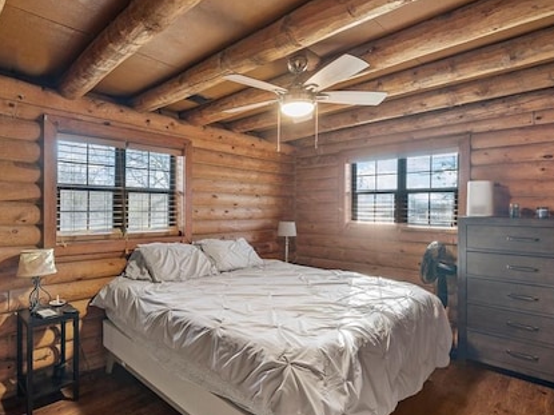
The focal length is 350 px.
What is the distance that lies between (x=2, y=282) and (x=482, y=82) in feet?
14.2

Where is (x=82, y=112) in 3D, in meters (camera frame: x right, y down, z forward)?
(-1.77, -0.86, 2.93)

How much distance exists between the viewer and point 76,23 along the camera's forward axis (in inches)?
77.6

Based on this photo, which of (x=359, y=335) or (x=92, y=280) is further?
(x=92, y=280)

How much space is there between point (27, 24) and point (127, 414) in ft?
8.81

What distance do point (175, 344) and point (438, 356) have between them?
205cm

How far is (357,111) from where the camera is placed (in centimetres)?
405

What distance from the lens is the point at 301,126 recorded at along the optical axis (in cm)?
463

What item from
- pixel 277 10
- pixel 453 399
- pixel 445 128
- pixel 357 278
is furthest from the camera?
pixel 445 128

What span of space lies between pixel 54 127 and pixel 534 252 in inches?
167

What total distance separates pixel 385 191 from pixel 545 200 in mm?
1572

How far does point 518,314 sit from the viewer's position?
337 centimetres

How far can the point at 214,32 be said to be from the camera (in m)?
2.18

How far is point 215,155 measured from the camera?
4.27 meters

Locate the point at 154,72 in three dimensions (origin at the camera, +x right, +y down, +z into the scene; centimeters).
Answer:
(-103, -112, 277)

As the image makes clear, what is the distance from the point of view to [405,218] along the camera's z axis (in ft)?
15.1

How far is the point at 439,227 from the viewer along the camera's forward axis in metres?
4.31

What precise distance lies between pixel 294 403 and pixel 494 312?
2706 millimetres

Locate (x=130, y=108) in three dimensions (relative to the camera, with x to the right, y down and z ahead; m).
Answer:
(-1.48, -0.99, 3.30)

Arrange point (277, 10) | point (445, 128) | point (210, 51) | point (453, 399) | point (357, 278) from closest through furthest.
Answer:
point (277, 10) → point (210, 51) → point (453, 399) → point (357, 278) → point (445, 128)

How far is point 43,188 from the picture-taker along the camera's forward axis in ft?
8.76

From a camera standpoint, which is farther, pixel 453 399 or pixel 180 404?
pixel 453 399

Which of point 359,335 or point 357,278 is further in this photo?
point 357,278
